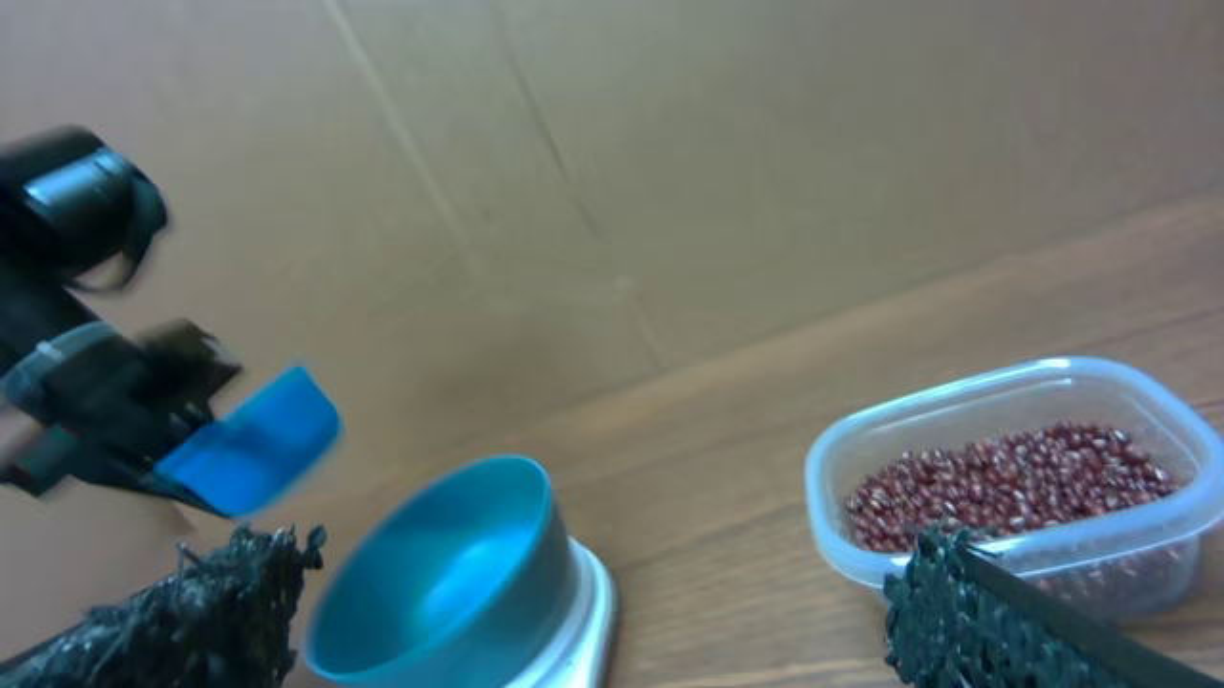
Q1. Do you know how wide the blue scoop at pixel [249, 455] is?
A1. about 49 mm

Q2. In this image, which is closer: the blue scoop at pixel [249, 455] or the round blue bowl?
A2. the blue scoop

